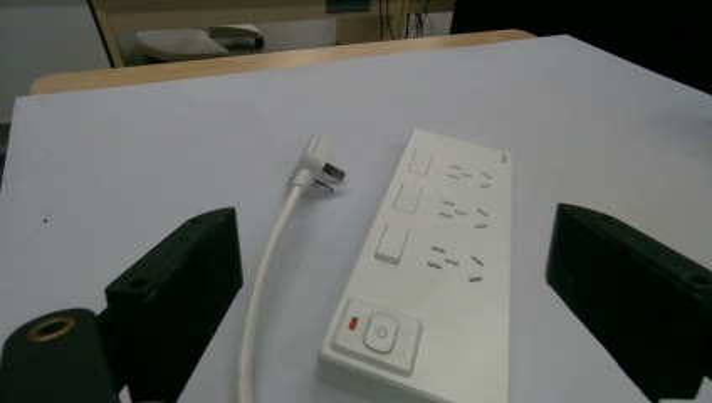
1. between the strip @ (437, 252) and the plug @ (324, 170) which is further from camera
Farther: the plug
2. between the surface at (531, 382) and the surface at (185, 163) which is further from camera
Farther: the surface at (185, 163)
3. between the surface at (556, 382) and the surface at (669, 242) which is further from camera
Farther: the surface at (669, 242)
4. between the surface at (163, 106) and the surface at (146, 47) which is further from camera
Farther: the surface at (146, 47)
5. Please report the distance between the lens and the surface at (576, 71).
Somewhere near 0.533 metres.
